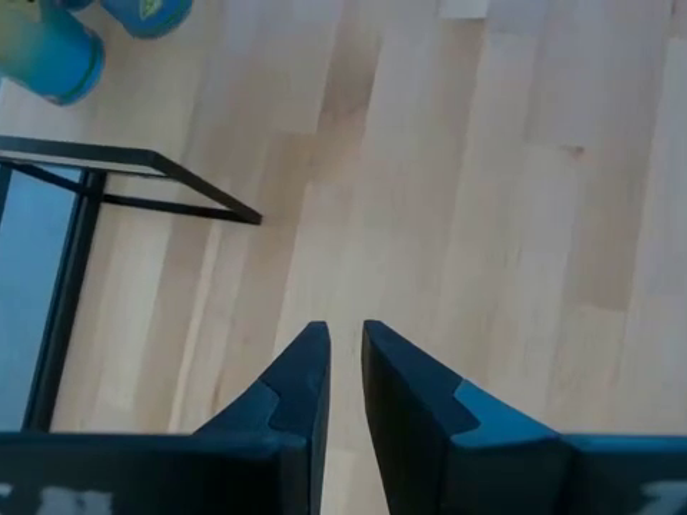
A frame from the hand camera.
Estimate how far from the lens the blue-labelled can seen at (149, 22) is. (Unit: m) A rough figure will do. Approx. 0.34 m.
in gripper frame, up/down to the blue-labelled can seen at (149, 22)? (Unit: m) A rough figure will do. Up by 0.11 m.
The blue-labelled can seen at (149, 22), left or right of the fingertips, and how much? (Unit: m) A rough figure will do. Left by 0.12 m.
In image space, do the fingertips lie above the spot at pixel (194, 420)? Yes.
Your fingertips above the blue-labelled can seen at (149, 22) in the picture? No.
